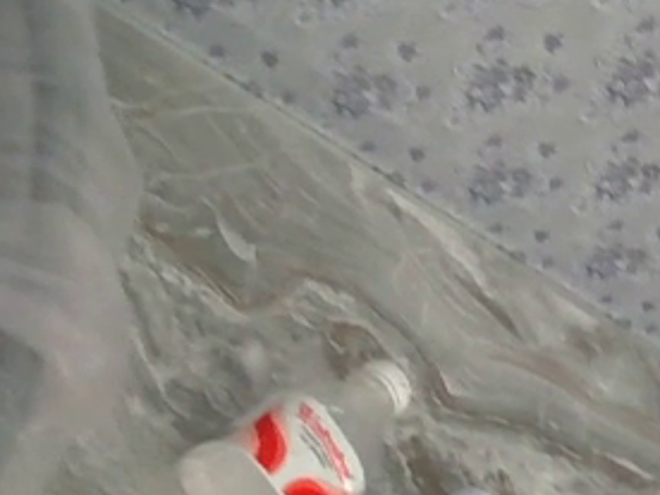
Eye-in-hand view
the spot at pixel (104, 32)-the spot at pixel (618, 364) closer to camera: The spot at pixel (104, 32).
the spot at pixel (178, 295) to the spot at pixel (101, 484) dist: 0.108 m.
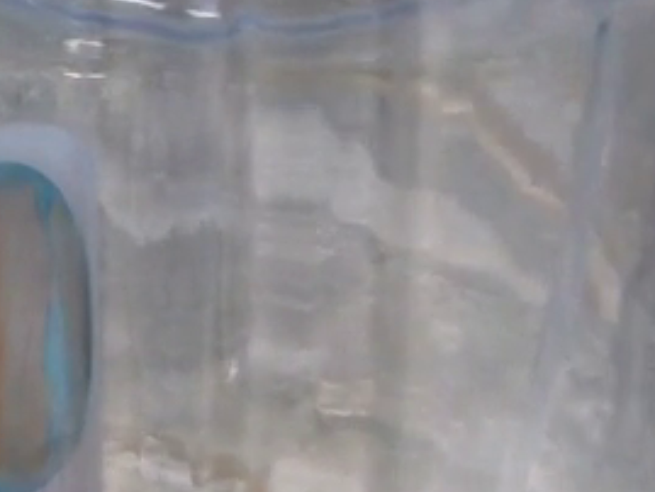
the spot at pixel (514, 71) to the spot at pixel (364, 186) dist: 0.033 m.
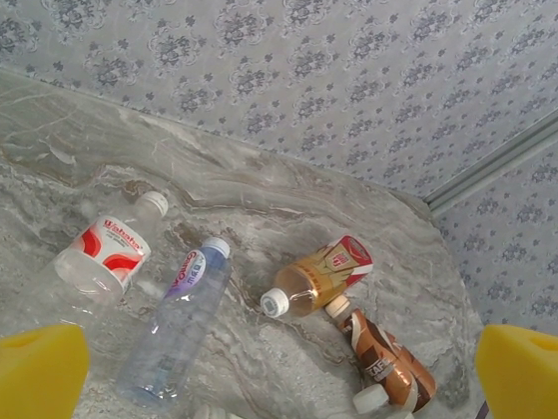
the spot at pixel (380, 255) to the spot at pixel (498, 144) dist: 0.387 m.
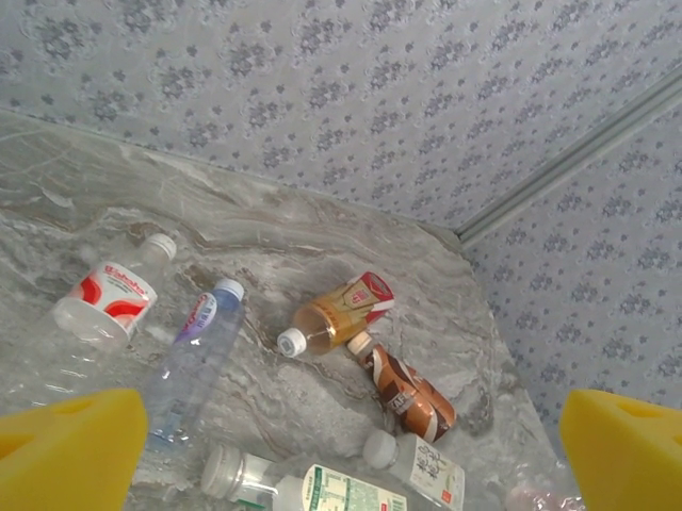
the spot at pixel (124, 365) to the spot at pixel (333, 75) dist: 0.418 m.
